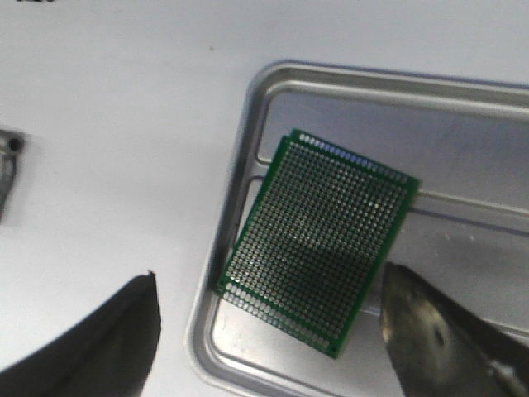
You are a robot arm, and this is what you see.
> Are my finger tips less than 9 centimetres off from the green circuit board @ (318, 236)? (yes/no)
yes
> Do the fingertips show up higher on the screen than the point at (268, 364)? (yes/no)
yes
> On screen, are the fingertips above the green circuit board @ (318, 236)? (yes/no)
no
